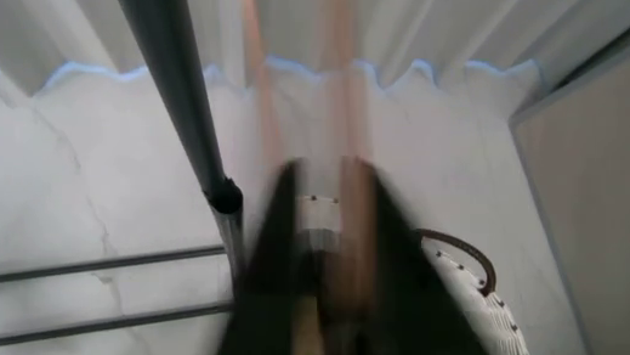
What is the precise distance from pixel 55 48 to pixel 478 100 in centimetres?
126.7

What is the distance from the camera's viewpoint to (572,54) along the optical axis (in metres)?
1.241

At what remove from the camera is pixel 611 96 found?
1.005 m

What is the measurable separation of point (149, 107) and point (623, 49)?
122.9 centimetres

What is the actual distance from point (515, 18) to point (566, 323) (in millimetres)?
848

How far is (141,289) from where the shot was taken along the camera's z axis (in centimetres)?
95.5

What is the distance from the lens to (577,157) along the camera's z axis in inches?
43.21

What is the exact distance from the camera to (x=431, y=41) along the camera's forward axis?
3.693 feet

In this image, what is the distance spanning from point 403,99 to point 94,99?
3.050 ft

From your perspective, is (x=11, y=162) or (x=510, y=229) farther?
(x=510, y=229)

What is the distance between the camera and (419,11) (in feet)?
3.130

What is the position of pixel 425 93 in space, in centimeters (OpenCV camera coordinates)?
(34.9, -27.1, 128.0)

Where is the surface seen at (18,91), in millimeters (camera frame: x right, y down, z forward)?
(-844, -245, 1058)

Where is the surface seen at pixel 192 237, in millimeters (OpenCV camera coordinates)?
(-326, 158, 1017)

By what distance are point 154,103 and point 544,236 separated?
3.962 feet

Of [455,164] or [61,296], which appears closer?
[61,296]

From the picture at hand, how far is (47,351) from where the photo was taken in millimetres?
878

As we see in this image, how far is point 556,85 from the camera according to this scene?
4.287 feet

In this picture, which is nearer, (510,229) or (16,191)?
(16,191)

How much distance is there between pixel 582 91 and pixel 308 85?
745mm

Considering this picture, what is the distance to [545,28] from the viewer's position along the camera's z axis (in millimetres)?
1122
